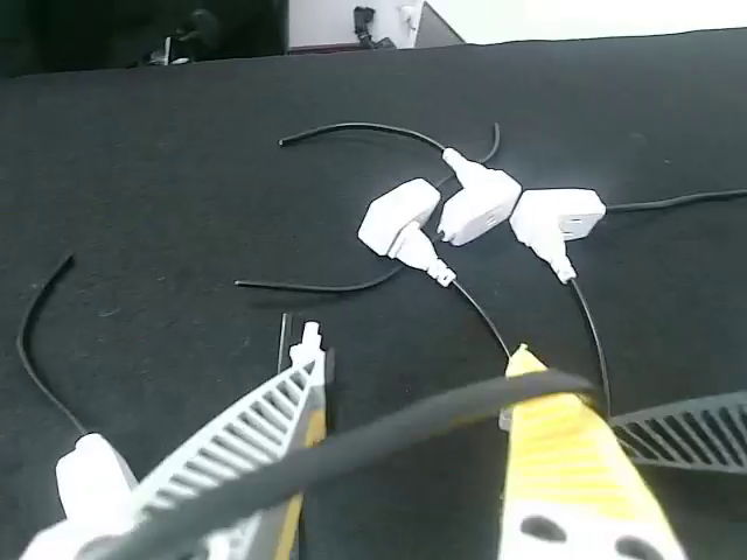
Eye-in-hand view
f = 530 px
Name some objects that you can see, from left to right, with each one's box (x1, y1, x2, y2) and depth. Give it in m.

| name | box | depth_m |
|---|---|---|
| white plug with cable | [358, 178, 455, 287] | 0.283 |
| white plug with cable | [438, 148, 522, 246] | 0.310 |
| white plug with cable | [510, 189, 606, 284] | 0.309 |

